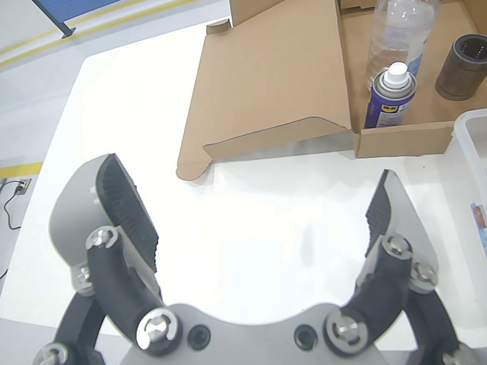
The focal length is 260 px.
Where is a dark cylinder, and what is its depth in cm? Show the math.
Pixel: (473, 53)
Endpoints: (447, 55), (484, 78)
Span in pixels = sqrt((484 - 447)^2 + (78 - 55)^2) = 44 px
True span ≈ 5.1 cm
Distance = focal length * true span / span in pixels = 260 * 5.1 / 44 = 30.1 cm
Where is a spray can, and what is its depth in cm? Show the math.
Pixel: (393, 88)
Endpoints: (371, 92), (410, 100)
Span in pixels = sqrt((410 - 371)^2 + (100 - 92)^2) = 40 px
True span ≈ 4.0 cm
Distance = focal length * true span / span in pixels = 260 * 4.0 / 40 = 26.0 cm
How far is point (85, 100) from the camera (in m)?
0.575
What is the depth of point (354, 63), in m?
0.409
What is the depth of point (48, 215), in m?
0.453
